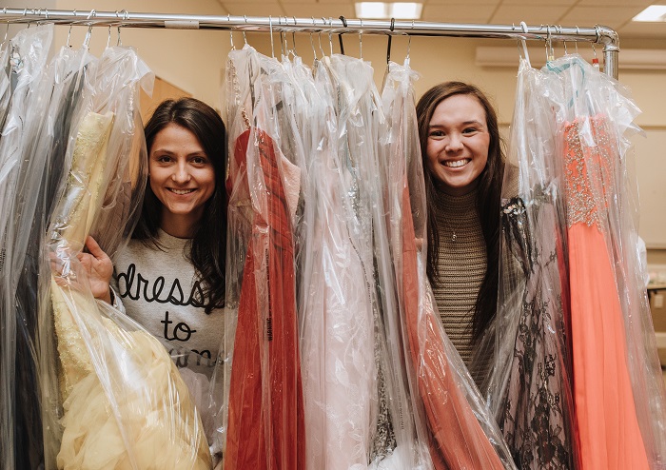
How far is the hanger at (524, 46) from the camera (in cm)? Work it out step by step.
Opposite edges: (523, 21), (526, 61)
True size ≈ 7.6 cm
Size in the image = √((526 − 523)² + (61 − 21)²) = 40 px
Focal length ≈ 560 px
Depth = focal length × true size ÷ size in the image = 560 × 7.6 ÷ 40 = 106.4 cm
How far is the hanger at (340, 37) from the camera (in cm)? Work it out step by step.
Opposite edges: (343, 16), (341, 54)
True size ≈ 7.1 cm
Size in the image = √((343 − 341)² + (54 − 16)²) = 38 px
Depth = focal length × true size ÷ size in the image = 560 × 7.1 ÷ 38 = 104.6 cm
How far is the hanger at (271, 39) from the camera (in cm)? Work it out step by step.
Opposite edges: (270, 16), (273, 58)
True size ≈ 7.6 cm
Size in the image = √((273 − 270)² + (58 − 16)²) = 42 px
Depth = focal length × true size ÷ size in the image = 560 × 7.6 ÷ 42 = 101.3 cm
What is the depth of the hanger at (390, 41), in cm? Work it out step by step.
Opposite edges: (393, 18), (386, 63)
True size ≈ 8.6 cm
Size in the image = √((393 − 386)² + (63 − 18)²) = 46 px
Depth = focal length × true size ÷ size in the image = 560 × 8.6 ÷ 46 = 104.7 cm
